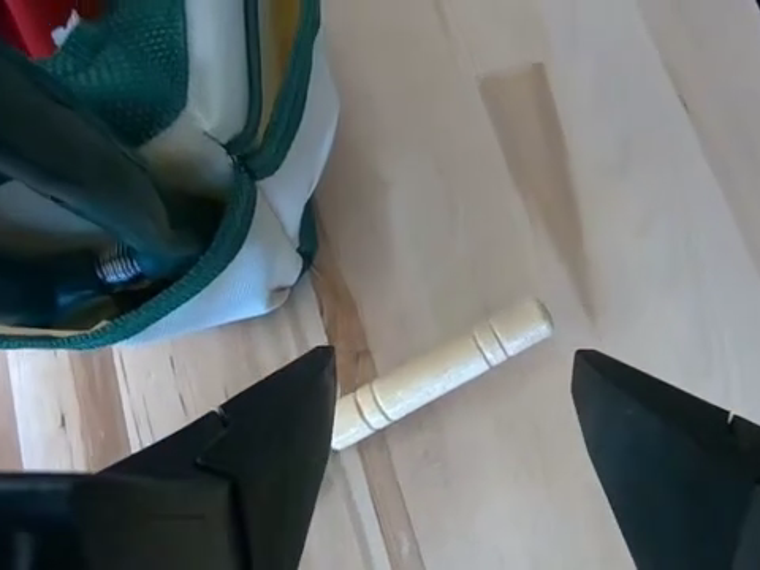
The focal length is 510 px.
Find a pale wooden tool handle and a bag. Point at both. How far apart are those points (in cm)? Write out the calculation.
Pale wooden tool handle: pixel (402, 390), depth ~ 19.3 cm
Bag: pixel (186, 189), depth ~ 11.1 cm
Difference in the image plane ~ 7.6 cm
Depth difference = 19.3 - 11.1 = 8.2 cm
Distance = sqrt(difference in the image plane**2 + depth difference**2) = sqrt(7.6**2 + 8.2**2) = 11.2 cm
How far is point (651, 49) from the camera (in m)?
0.239
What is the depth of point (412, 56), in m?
0.241
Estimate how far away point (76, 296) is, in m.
0.112
